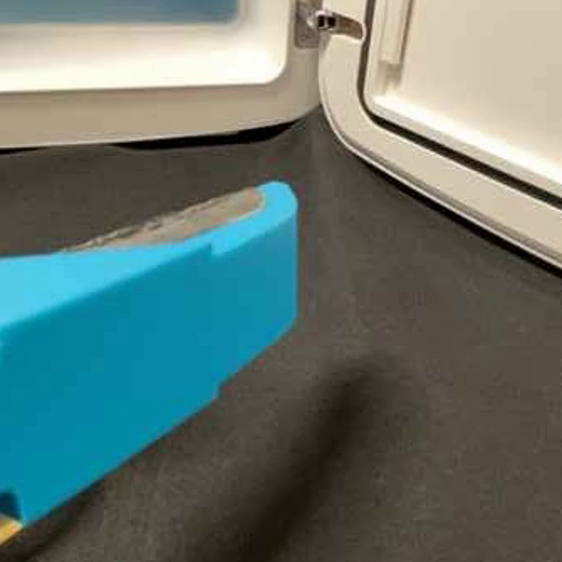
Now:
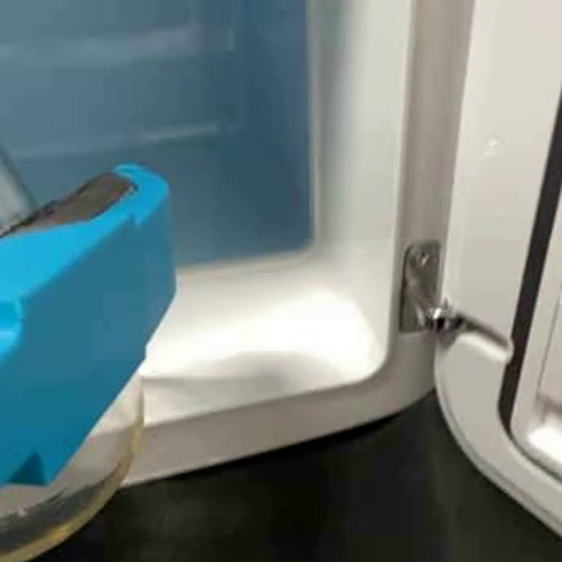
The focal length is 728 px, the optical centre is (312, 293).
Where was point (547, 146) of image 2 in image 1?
out of view
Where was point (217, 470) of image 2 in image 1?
[158, 146]
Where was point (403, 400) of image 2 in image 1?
[299, 108]
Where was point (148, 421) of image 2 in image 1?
[108, 93]
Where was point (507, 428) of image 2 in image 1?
[362, 99]
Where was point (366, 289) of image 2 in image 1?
[273, 22]
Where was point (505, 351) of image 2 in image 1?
[361, 36]
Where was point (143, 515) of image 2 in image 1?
[102, 162]
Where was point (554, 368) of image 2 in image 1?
[389, 34]
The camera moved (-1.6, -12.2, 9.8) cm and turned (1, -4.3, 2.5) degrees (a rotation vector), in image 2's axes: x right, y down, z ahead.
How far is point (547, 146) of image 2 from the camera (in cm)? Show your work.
Same point in image 1: out of view, so can't triangulate
Estimated depth ~ 17.4 cm
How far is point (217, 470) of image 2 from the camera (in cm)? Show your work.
Same point in image 1: (158, 146)
Lens distortion: small
With the camera's turn undone = (158, 146) rotated by (-1, 4.3, -2.5) degrees = (209, 167)
Parallax in y = 167 - 470 = -303 px
Pixels from centre = 167 - 293 = -126 px
Depth = (focal length * move down - pixels from centre * move ahead) / parallax = (728 * (-12.2) - (-126) * 9.8) / (-303) = (-8881.6 - (-1234.8)) / (-303) = -7646.8 / (-303) = 25.2 cm
